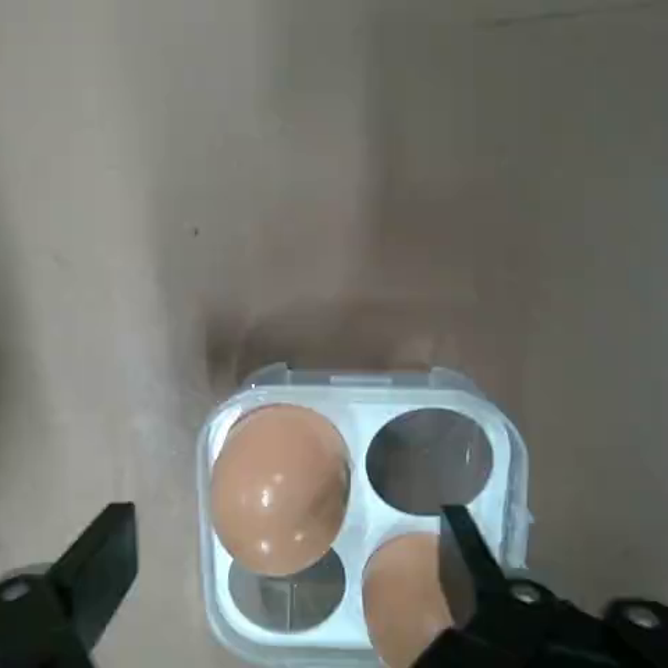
the egg carton distance from lens (metres) = 0.189
the brown egg @ (281, 479) est. width (metres) = 0.039
